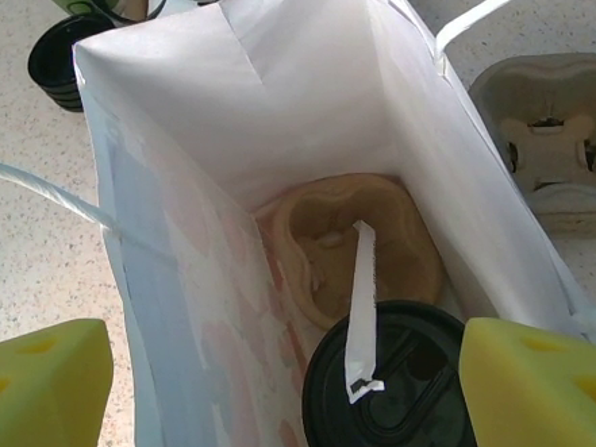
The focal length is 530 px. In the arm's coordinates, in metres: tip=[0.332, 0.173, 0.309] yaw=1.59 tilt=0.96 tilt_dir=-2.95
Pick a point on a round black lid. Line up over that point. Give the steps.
Round black lid: pixel (408, 426)
Going straight down, the gripper lands at: (350, 381)
Gap right in the picture ≈ 0.016 m
Gap up in the picture ≈ -0.013 m
Picture right, in the arm's axes = (cos(yaw), sin(yaw)) = (cos(1.59), sin(1.59)) = (-0.019, 1.000)
Picture up, in the arm's axes = (-sin(yaw), cos(yaw)) = (-1.000, -0.019)
Move = gap right × picture right + gap up × picture up = 0.016 × (-0.019, 1.000) + (-0.013) × (-1.000, -0.019) = (0.013, 0.016) m
New position = tip + move = (0.332, 0.173) + (0.013, 0.016) = (0.345, 0.189) m
Distance to move = √(0.013² + 0.016²) = 0.021 m
Lined up to begin with (within 0.02 m)? 0.021 ≥ 0.02, so no
